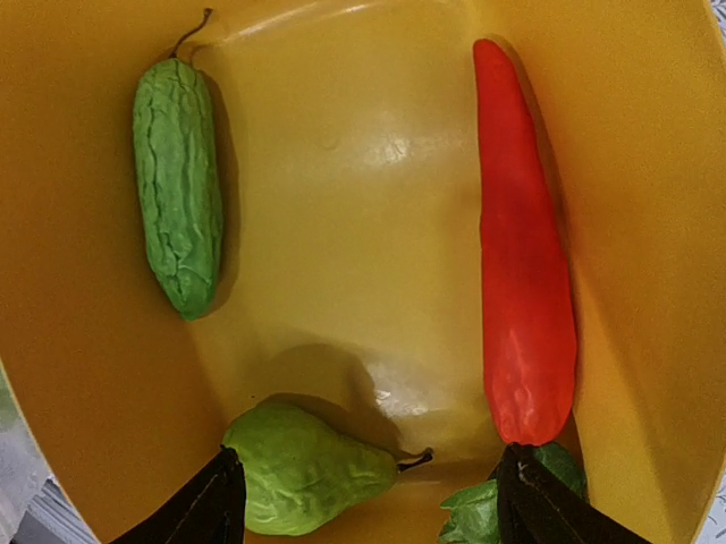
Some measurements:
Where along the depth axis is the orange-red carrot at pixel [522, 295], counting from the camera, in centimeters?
~13.7 centimeters.

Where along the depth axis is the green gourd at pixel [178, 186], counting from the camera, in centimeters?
~14.8 centimeters.

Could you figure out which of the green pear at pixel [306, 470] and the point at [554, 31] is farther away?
The green pear at pixel [306, 470].

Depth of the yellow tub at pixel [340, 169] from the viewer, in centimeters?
~17.2 centimeters.

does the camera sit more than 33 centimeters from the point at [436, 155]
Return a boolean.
False

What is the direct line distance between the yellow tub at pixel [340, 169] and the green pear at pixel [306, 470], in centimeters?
~13.5 centimeters.

